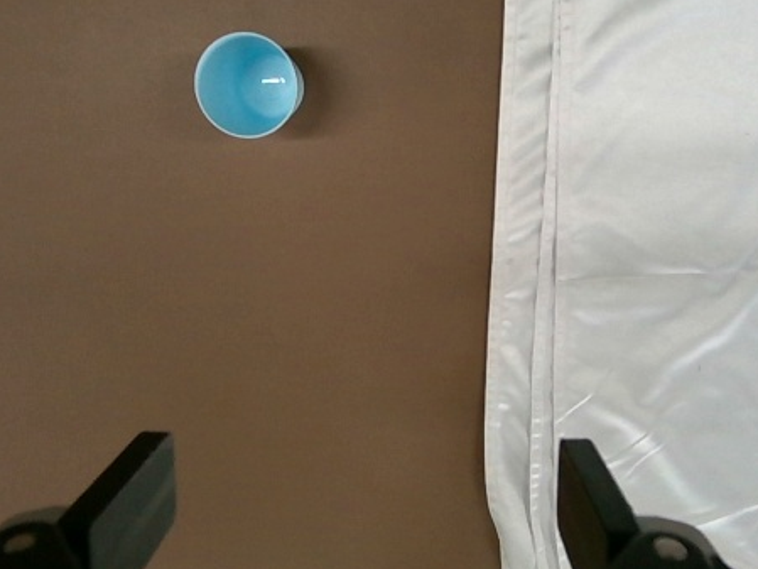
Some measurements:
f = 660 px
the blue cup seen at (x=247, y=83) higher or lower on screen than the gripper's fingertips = higher
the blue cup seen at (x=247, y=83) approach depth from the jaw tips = 403 millimeters
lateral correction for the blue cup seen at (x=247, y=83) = left
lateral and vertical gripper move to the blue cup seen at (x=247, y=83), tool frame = left by 127 millimeters / up by 144 millimeters
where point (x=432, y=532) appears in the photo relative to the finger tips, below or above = below
